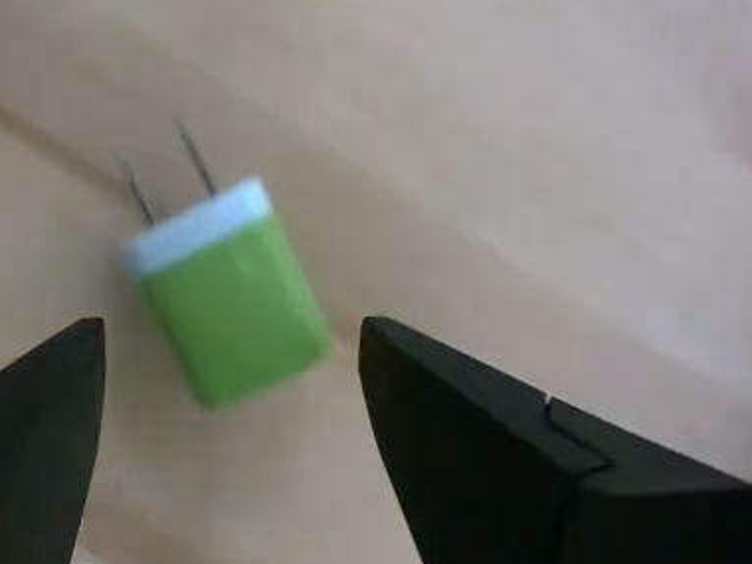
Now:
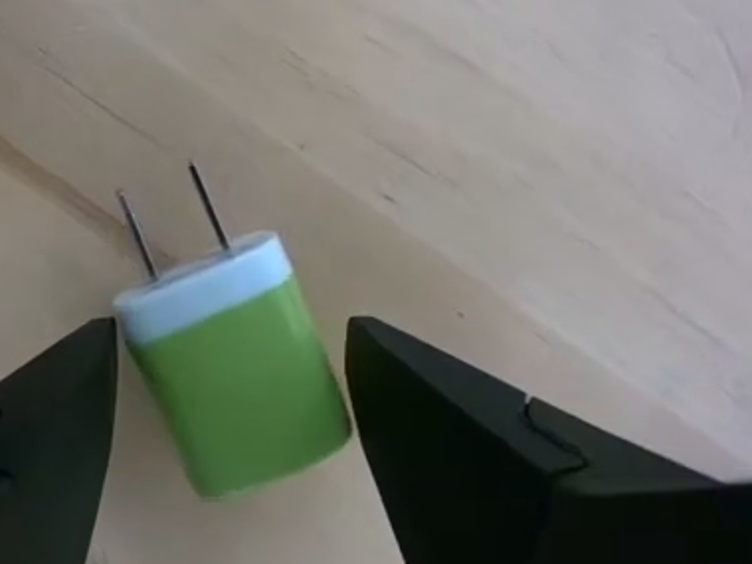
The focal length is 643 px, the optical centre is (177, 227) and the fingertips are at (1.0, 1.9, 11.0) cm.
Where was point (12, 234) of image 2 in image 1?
[23, 196]
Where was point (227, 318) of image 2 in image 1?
[216, 250]
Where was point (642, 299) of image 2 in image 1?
[602, 238]
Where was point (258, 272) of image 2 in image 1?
[243, 210]
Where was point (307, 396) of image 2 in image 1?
[290, 316]
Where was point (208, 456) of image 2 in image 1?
[206, 369]
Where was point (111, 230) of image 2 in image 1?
[111, 187]
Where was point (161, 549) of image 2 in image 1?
[169, 469]
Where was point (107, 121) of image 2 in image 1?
[104, 91]
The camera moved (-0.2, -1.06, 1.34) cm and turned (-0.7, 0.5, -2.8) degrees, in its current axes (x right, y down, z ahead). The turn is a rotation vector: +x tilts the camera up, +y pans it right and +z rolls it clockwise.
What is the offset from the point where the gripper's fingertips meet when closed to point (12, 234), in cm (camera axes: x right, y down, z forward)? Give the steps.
Same point in image 1: (23, 196)
Lens distortion: small
Corrected for the turn = (23, 196) rotated by (0.7, -0.5, 2.8) degrees = (19, 180)
Shift in y = 180 − 234 = -54 px
Pixels from centre = 180 − 227 = -47 px
Depth = (focal length × move down − pixels from centre × move ahead) ÷ shift = (643 × (-1.06) − (-47) × 1.34) ÷ (-54) = (-681.58 − (-62.98)) ÷ (-54) = -618.6 ÷ (-54) = 11.5 cm
Right of the camera = (x − centre x) × depth ÷ focal length = (12 − 177) × 11.5 ÷ 643 = -3.0 cm
Down from the camera = (y − centre y) × depth ÷ focal length = (234 − 227) × 11.5 ÷ 643 = 0.1 cm
From the fingertips = (right, down, depth) − fingertips = (-3.0, 0.1, 11.5) − (1.0, 1.9, 11.0) = (-4.0, -1.8, 0.5) cm
Is that point where the fingertips would close? maybe
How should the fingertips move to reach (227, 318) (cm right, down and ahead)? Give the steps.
Same point in image 1: (216, 250)
Lens distortion: small
Corrected for the turn = (216, 250) rotated by (0.7, -0.5, 2.8) degrees = (209, 244)
Shift in y = 244 − 318 = -74 px
Pixels from centre = 244 − 227 = 17 px
Depth = (focal length × move down − pixels from centre × move ahead) ÷ shift = (643 × (-1.06) − 17 × 1.34) ÷ (-74) = (-681.58 − 22.78) ÷ (-74) = -704.36 ÷ (-74) = 9.5 cm
Right of the camera = (x − centre x) × depth ÷ focal length = (227 − 177) × 9.5 ÷ 643 = 0.7 cm
Down from the camera = (y − centre y) × depth ÷ focal length = (318 − 227) × 9.5 ÷ 643 = 1.3 cm
From the fingertips = (right, down, depth) − fingertips = (0.7, 1.3, 9.5) − (1.0, 1.9, 11.0) = (-0.3, -0.6, -1.5) cm
Is that point where the fingertips would close? maybe
